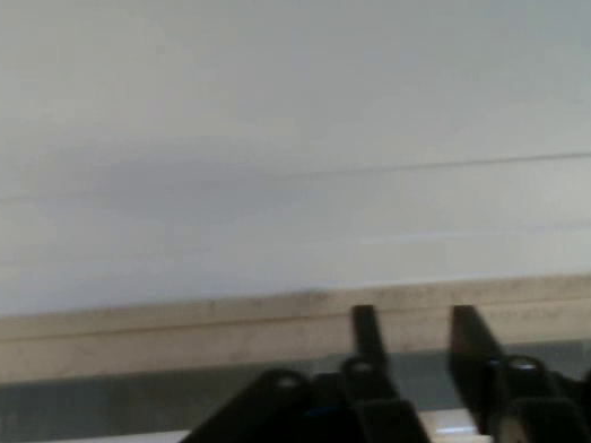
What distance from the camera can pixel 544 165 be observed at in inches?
11.10

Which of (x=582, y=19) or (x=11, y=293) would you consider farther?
(x=582, y=19)

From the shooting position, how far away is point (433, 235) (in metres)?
0.26

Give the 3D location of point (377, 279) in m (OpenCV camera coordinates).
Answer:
(0.030, 0.021, 0.251)

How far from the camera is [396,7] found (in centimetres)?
34.4

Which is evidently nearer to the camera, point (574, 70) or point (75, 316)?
point (75, 316)

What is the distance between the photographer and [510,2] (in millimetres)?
345

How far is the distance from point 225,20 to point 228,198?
0.365ft

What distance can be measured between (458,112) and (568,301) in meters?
0.09

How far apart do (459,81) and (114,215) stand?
0.537 ft

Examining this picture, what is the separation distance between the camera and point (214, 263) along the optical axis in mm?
255

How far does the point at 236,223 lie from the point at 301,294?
0.133 ft

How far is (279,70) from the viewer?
320mm

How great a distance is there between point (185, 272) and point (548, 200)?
144 millimetres

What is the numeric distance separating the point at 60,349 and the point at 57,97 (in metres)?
0.12

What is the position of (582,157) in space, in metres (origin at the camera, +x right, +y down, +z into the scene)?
(0.118, -0.026, 0.284)

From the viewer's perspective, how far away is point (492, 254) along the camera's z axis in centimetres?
25.6

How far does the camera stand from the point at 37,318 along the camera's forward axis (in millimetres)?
247

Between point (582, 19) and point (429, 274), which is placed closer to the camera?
point (429, 274)

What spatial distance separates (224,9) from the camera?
346 millimetres

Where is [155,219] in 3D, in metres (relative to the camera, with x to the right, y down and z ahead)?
(-0.055, -0.001, 0.269)
